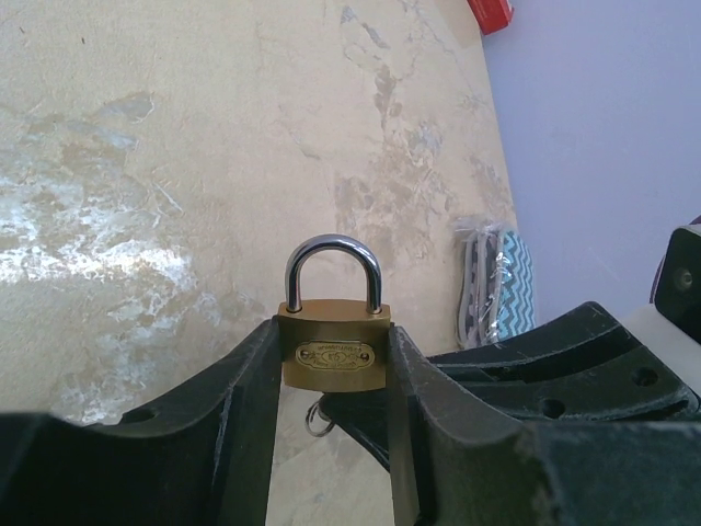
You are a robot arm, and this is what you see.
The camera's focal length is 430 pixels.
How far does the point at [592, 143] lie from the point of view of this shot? Approximately 0.607 m
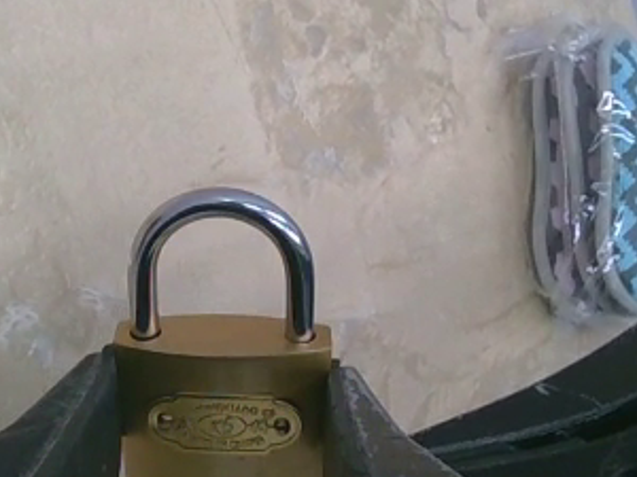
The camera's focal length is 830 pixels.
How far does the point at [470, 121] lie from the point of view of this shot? Approximately 0.424 m
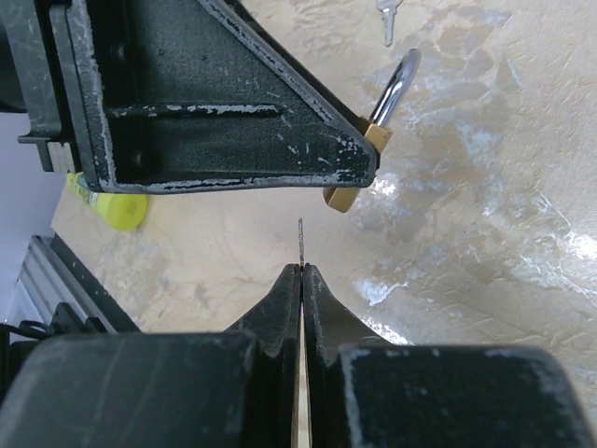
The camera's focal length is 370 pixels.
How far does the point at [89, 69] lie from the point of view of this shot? Approximately 0.095 m
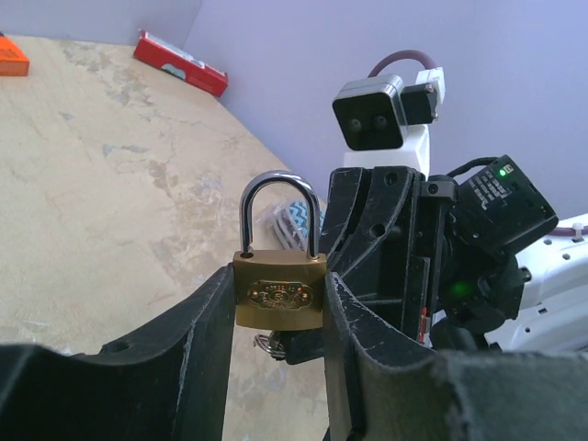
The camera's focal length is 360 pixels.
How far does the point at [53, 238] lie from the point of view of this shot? Approximately 0.364 m
